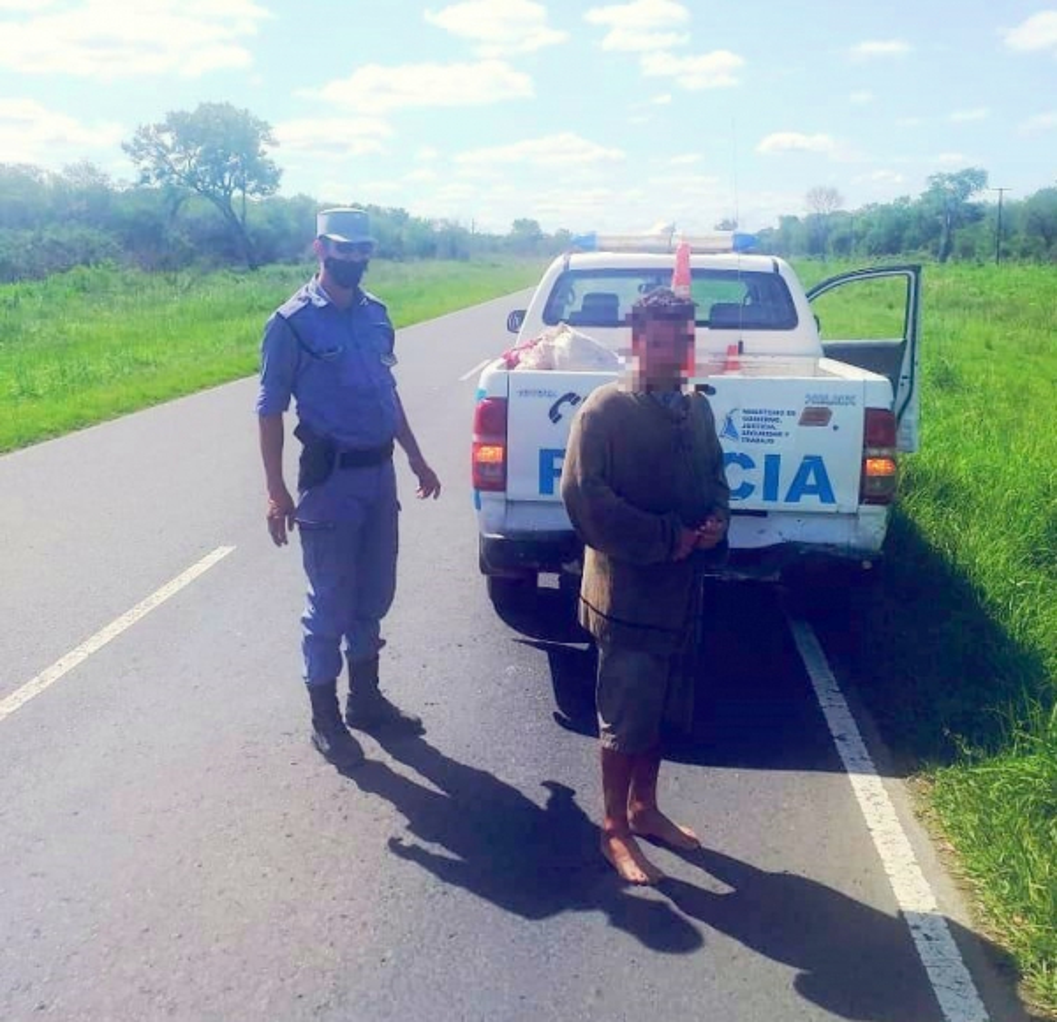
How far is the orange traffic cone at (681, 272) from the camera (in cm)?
534.2
